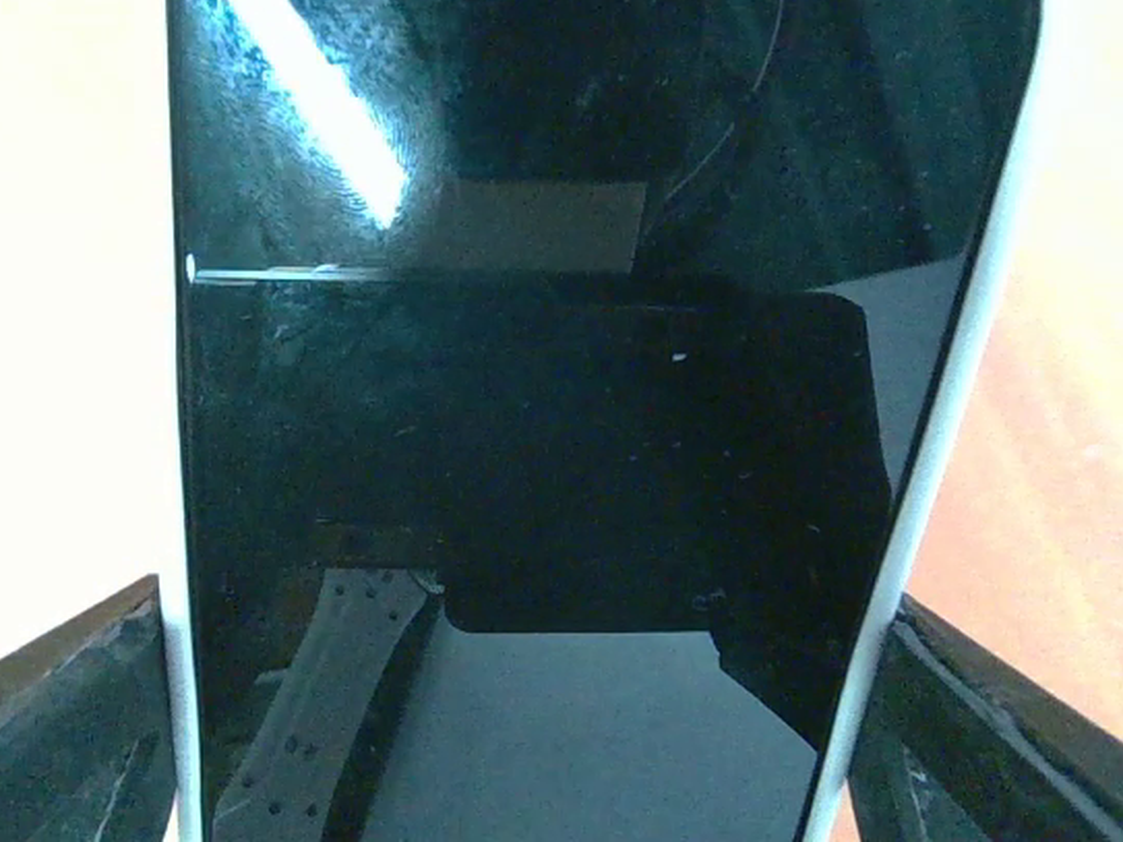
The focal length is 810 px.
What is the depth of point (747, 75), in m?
0.065
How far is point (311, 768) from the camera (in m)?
0.086
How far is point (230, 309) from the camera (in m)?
0.071
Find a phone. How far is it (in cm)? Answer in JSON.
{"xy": [590, 160], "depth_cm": 6.8}
